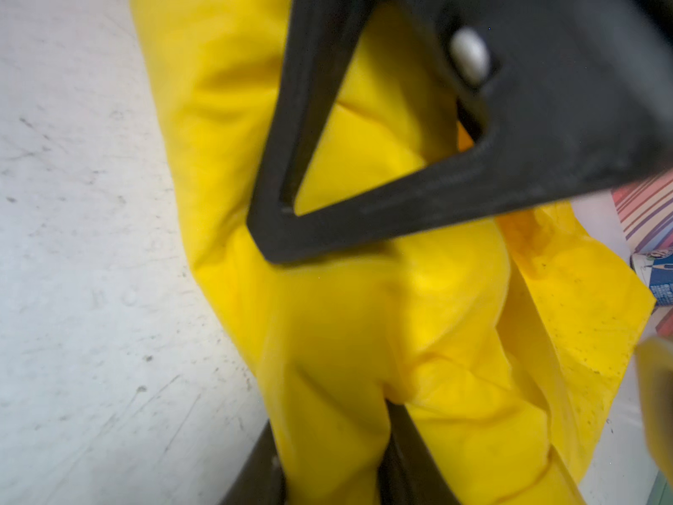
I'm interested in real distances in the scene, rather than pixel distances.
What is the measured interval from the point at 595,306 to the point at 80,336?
0.29 m

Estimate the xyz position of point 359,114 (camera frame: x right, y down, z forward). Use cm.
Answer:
(0.6, -3.2, 7.1)

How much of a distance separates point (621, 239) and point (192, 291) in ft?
1.69

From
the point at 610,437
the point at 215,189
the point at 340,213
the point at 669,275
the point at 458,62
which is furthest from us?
the point at 669,275

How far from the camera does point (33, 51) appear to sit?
86 mm

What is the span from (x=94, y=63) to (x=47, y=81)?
0.01 m

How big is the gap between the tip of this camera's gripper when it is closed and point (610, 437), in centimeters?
28.5

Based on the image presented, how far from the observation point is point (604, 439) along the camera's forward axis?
0.23 m

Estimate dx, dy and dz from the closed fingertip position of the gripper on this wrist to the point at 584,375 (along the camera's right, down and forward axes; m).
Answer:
(0.166, 0.028, 0.091)

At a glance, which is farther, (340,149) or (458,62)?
(340,149)

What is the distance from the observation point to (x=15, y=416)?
0.07 metres

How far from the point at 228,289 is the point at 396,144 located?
0.216 feet

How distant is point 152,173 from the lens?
95mm

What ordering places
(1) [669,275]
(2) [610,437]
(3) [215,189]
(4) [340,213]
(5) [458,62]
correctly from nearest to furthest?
1. (5) [458,62]
2. (4) [340,213]
3. (3) [215,189]
4. (2) [610,437]
5. (1) [669,275]

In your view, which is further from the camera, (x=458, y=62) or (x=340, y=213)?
(x=340, y=213)

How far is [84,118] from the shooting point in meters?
0.09

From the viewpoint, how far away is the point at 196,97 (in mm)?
84

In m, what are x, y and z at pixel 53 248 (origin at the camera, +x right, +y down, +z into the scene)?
(-0.077, -0.001, 0.080)

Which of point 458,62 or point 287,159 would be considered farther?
point 287,159

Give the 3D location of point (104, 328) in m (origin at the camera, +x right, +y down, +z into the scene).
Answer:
(-0.065, 0.020, 0.082)

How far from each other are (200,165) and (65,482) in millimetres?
83

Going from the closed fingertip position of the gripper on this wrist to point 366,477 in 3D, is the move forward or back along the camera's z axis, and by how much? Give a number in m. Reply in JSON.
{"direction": "back", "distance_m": 0.025}

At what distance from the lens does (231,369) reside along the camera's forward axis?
9.6 cm

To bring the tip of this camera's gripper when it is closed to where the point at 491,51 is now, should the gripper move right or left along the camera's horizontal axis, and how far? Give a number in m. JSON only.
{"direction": "right", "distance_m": 0.019}

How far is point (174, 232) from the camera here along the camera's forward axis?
9.5 centimetres

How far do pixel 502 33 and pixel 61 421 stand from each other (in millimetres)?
122

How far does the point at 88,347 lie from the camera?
79 mm
